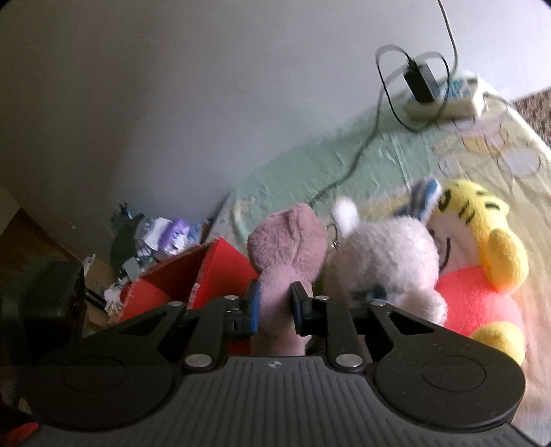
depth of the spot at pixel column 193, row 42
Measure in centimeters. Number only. 48.6
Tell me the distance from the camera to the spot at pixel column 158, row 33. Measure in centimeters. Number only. 47.0
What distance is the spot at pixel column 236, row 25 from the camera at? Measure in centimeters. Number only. 44.4
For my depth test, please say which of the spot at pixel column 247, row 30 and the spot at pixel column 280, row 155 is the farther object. spot at pixel column 280, row 155
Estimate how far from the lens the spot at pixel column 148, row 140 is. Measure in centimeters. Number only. 75.6
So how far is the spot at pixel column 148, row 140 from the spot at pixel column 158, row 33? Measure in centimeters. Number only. 37.5
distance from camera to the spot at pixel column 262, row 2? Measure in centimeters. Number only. 39.3
